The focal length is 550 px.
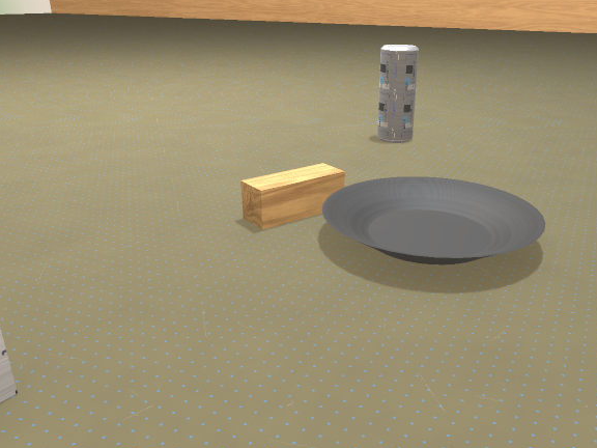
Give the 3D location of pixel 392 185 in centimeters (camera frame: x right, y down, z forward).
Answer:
(9.7, -4.0, 55.8)

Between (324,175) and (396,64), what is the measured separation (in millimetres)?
301

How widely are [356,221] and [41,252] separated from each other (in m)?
0.267

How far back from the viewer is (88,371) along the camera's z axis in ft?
1.059

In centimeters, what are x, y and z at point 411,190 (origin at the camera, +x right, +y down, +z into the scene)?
(11.7, -3.5, 55.5)

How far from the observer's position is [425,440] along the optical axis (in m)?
0.264

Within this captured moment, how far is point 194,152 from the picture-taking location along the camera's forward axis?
29.71 inches

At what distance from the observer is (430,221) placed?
50.9cm

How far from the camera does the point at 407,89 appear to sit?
0.766 metres

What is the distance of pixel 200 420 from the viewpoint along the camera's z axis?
0.928 feet

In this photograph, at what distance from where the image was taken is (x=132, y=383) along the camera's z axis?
31.2 centimetres

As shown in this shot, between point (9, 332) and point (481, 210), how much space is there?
0.400m

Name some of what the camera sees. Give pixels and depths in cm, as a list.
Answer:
- can (397,92): 76.6 cm
- block (289,194): 51.3 cm
- plate (433,219): 51.4 cm

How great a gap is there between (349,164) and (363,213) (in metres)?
0.192

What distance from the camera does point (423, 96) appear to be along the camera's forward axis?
115.7 centimetres
